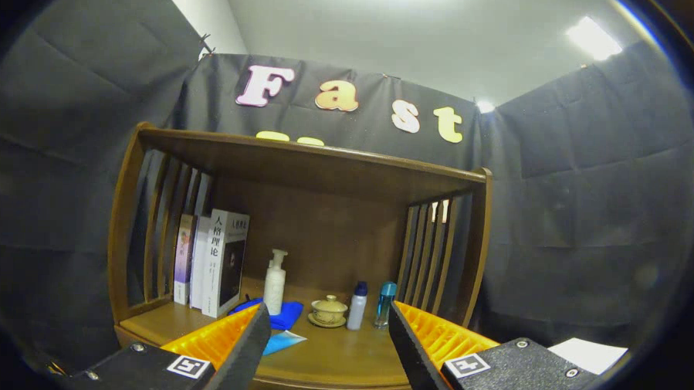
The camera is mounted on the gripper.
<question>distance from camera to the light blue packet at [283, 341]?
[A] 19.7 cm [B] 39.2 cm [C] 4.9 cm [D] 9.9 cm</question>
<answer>B</answer>
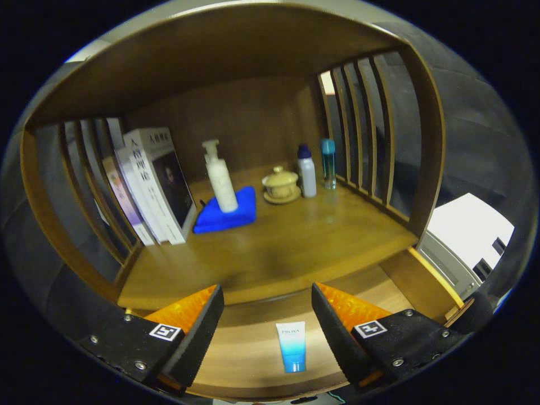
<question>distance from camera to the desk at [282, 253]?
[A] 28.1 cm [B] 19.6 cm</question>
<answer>A</answer>
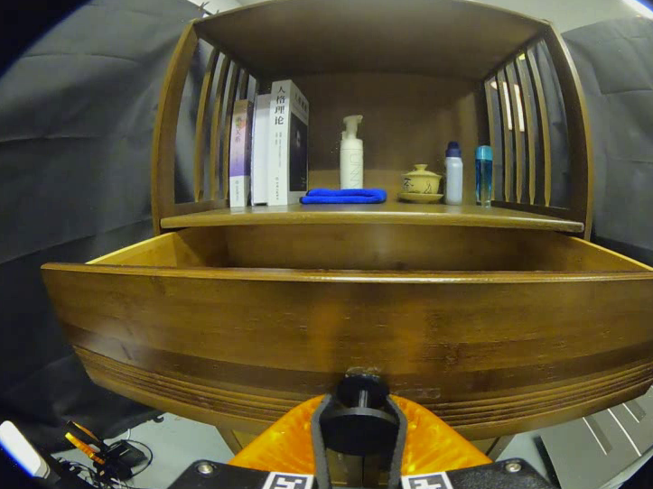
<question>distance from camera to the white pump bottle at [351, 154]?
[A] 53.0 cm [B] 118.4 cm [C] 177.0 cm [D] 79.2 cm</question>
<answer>A</answer>
